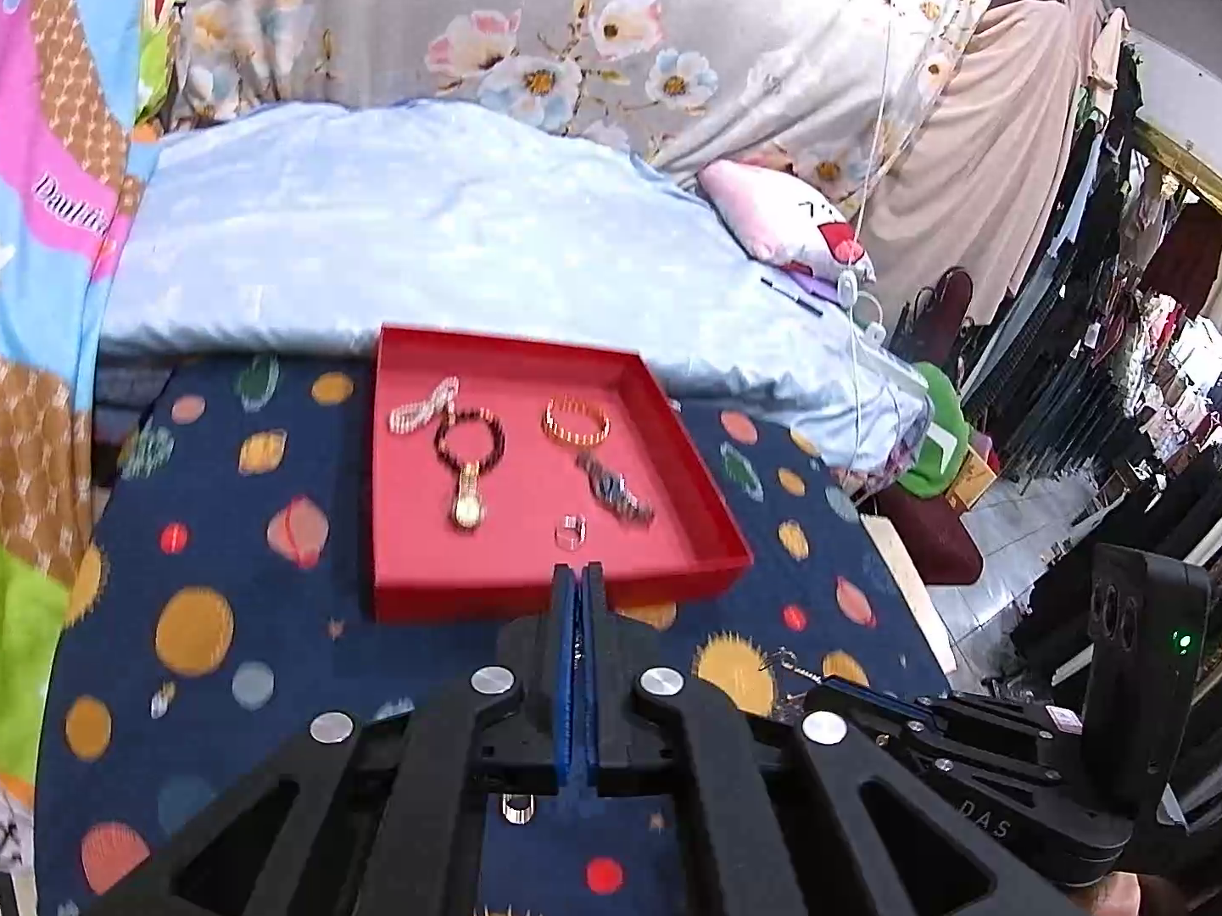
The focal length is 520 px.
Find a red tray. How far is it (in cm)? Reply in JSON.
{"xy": [518, 371], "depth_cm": 46.6}
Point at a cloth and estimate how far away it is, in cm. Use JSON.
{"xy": [599, 865], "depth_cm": 20.5}
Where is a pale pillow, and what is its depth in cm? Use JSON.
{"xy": [782, 222], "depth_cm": 98.2}
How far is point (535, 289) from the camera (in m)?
0.55
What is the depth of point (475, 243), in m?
0.59
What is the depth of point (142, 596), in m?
0.22
